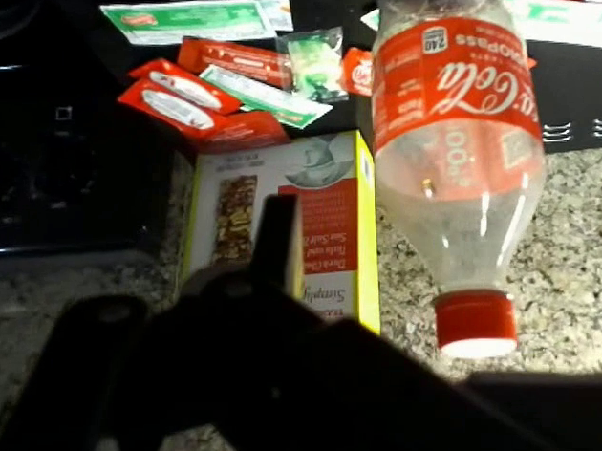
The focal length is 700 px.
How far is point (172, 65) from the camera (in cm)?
46.5
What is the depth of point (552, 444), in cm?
7.6
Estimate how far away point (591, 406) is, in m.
0.09
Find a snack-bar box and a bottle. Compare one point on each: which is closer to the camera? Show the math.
Snack-bar box: pixel (317, 167), depth: about 53.5 cm
Bottle: pixel (454, 100), depth: about 27.4 cm
Comparison: 27.4 < 53.5
Closer to the camera: bottle
